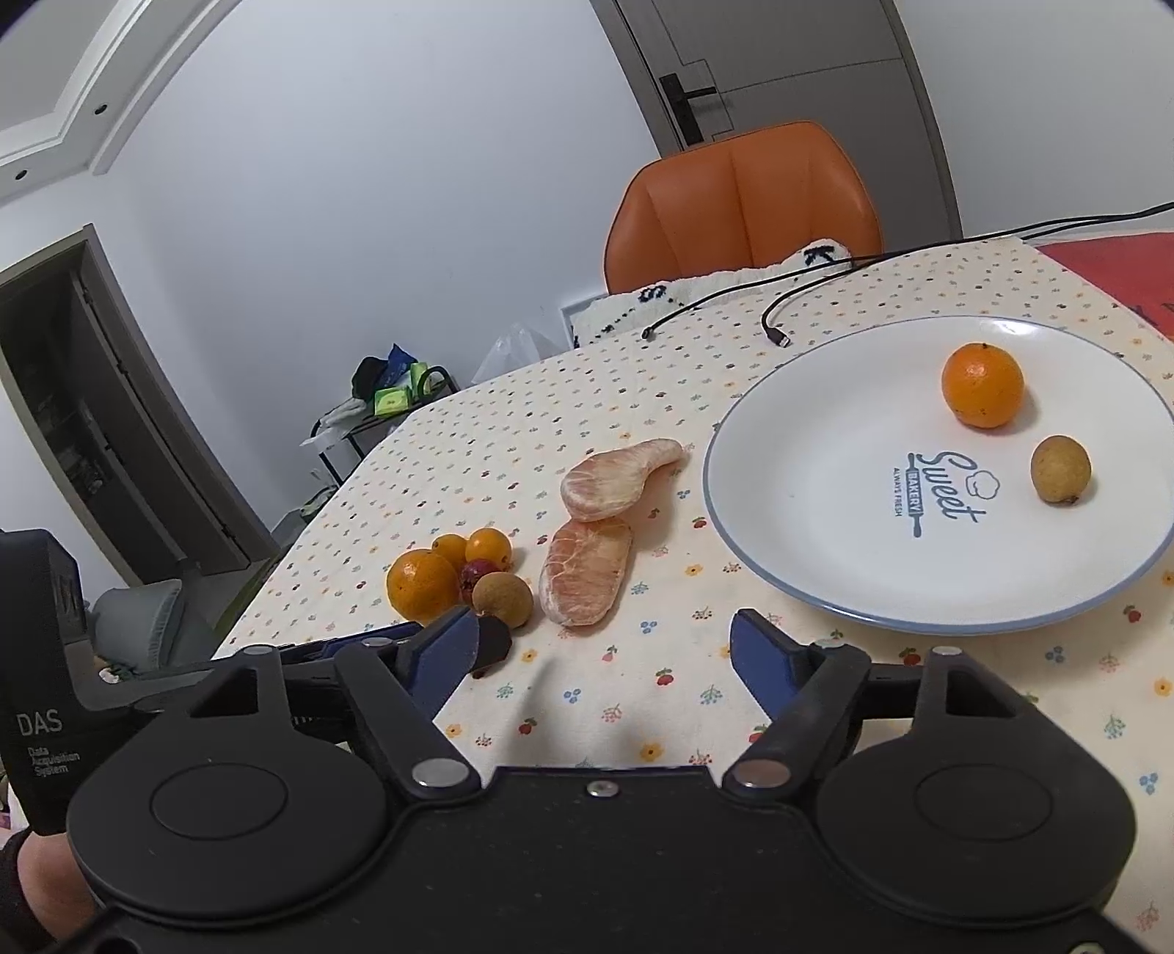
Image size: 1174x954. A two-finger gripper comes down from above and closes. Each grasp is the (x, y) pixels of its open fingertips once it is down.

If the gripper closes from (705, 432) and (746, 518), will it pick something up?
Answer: No

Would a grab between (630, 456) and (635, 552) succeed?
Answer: Yes

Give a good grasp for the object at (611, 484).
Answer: [[558, 511], [695, 489]]

